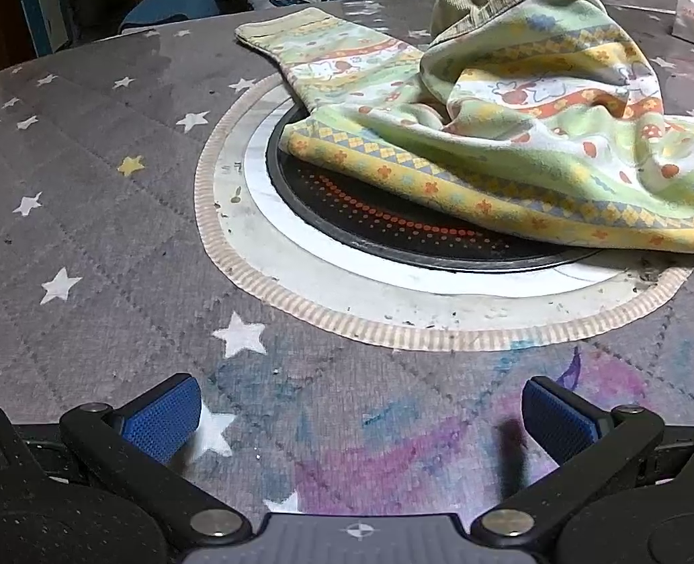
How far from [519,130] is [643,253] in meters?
0.09

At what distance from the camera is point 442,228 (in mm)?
236

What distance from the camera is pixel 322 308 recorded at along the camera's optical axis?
202 millimetres

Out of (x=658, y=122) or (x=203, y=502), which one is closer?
(x=203, y=502)

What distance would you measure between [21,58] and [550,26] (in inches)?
100.36

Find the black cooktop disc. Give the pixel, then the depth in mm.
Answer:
(391, 222), 242 mm

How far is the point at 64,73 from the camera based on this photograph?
1.481 ft

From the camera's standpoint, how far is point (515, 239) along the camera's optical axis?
8.92 inches

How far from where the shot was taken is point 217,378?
181 millimetres

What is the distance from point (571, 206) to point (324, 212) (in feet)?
0.40

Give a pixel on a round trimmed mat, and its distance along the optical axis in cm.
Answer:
(426,323), 19.7 cm

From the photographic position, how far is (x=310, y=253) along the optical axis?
23.0cm

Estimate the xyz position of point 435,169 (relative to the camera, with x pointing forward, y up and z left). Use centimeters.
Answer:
(24.1, 5.6, -4.4)

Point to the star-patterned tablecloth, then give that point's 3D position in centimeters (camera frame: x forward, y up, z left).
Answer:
[23, 257], at (23.8, 1.1, 18.2)

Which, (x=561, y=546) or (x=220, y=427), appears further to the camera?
(x=220, y=427)

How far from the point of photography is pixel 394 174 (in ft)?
0.81

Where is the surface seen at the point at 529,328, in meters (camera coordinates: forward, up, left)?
(0.188, -0.019, -0.072)

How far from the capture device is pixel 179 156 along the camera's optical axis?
0.29m

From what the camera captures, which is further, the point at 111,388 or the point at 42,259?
the point at 42,259

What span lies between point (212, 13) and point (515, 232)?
4.263ft

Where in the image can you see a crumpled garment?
(533, 121)
